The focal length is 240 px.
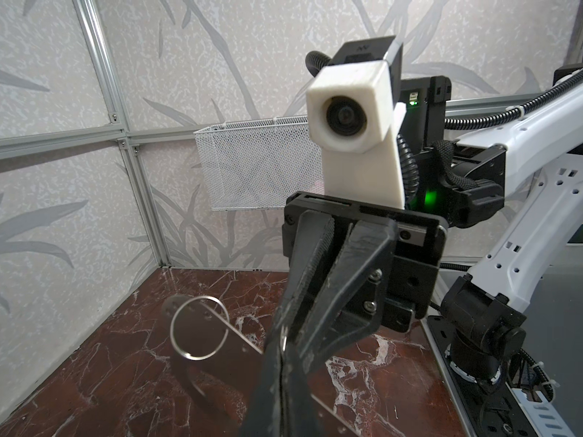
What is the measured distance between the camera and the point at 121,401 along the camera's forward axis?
40.3cm

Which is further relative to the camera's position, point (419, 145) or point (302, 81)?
point (302, 81)

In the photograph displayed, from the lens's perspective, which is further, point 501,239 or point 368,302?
point 501,239

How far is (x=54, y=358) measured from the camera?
48.3 centimetres

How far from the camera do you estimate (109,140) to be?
626 mm

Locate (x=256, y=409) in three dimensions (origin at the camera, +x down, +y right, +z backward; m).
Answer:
(0.046, -0.009, -0.063)

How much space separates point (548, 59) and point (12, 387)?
1182 millimetres

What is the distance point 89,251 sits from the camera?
1.891 feet

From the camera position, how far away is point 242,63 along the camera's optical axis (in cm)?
57.9

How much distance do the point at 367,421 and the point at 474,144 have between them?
0.37 metres

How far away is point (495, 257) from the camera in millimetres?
351

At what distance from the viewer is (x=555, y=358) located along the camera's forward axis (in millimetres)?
425

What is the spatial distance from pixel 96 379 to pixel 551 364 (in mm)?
786

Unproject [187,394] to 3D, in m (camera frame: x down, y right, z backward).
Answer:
(0.277, -0.176, -0.407)

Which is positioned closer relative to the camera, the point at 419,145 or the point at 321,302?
the point at 321,302

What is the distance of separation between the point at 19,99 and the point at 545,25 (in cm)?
101.9

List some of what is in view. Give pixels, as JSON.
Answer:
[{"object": "wire split ring", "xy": [195, 358]}]

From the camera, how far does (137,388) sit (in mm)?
419
